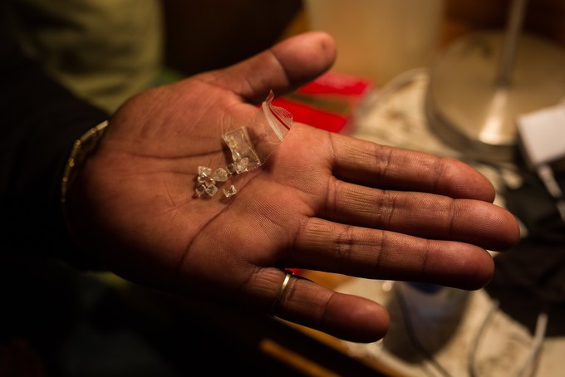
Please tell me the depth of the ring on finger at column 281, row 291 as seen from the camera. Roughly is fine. 30 cm
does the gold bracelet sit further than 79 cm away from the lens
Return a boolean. false
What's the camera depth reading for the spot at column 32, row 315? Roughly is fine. 45 cm
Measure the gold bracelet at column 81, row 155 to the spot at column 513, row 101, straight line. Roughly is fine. 23 cm
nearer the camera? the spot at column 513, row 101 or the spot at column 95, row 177 the spot at column 95, row 177
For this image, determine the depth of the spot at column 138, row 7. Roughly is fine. 47 cm
